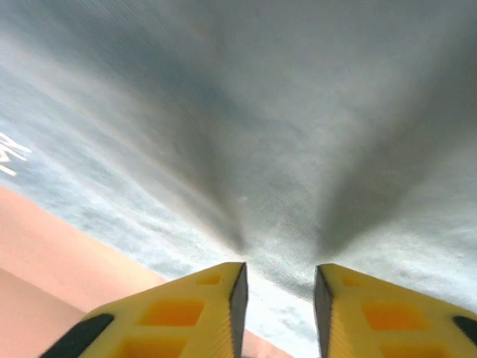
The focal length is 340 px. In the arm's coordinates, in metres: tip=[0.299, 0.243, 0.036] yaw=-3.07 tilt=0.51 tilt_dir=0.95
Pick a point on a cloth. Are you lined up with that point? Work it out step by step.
Cloth: pixel (285, 111)
Spot straight below the gripper: (302, 221)
Gap right in the picture ~ -0.007 m
Gap up in the picture ~ 0.043 m
Picture right, in the arm's axes = (cos(yaw), sin(yaw)) = (cos(-3.07), sin(-3.07)) = (-0.997, -0.072)
Picture up, in the arm's axes = (-sin(yaw), cos(yaw)) = (0.072, -0.997)
Move = gap right * picture right + gap up * picture up = -0.007 * (-0.997, -0.072) + 0.043 * (0.072, -0.997) = (0.010, -0.042) m
Goal = tip + move = (0.299, 0.243) + (0.010, -0.042) = (0.309, 0.201) m
Length of the move = sqrt(0.010**2 + (-0.042)**2) = 0.043 m
Lined up (within 0.02 m)? 0.043 >= 0.02, so no
